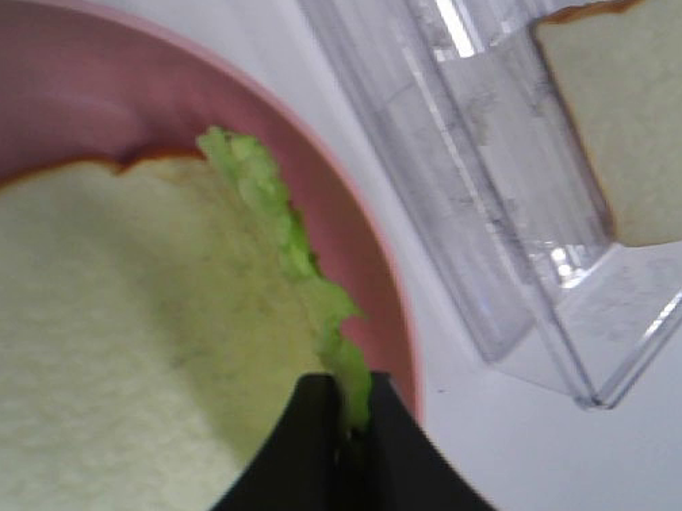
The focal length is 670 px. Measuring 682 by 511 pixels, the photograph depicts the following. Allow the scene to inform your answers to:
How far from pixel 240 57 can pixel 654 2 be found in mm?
150

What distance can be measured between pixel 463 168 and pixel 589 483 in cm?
17.8

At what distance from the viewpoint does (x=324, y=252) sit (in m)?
0.210

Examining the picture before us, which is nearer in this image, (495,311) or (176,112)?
(176,112)

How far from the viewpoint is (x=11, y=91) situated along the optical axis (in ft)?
0.555

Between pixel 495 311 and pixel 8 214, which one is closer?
pixel 8 214

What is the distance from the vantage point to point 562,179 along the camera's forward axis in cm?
29.1

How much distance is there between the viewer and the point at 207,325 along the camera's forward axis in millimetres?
173

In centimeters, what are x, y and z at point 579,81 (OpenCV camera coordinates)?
(9.8, -7.2, 27.6)

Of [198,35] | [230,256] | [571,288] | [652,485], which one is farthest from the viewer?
[652,485]

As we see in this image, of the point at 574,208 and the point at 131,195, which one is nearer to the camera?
the point at 131,195

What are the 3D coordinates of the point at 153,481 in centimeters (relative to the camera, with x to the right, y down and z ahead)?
(-4.7, 5.7, 17.0)

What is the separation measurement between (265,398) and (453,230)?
0.339ft

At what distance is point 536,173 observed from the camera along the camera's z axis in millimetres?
282

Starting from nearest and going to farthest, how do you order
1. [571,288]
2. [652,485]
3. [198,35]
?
[198,35] → [571,288] → [652,485]

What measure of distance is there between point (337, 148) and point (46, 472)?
5.21 inches

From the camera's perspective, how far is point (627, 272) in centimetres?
29.0

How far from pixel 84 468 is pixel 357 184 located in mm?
125

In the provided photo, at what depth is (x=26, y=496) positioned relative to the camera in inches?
6.08

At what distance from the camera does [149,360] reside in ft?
0.544

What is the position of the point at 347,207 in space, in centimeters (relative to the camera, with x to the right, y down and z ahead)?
(0.2, -1.4, 19.9)

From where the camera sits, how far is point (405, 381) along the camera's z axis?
21.0 centimetres

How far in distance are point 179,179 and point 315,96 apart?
0.070 metres
